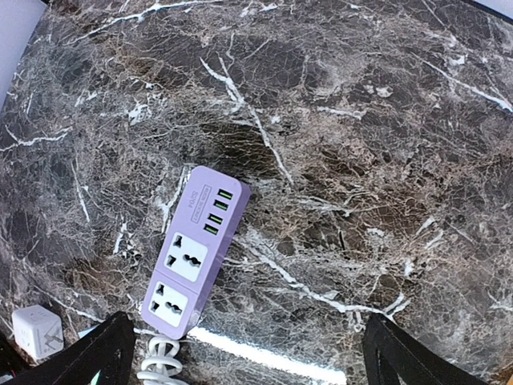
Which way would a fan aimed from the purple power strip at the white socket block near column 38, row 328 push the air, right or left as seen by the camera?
Left
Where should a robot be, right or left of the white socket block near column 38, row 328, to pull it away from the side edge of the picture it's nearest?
Right
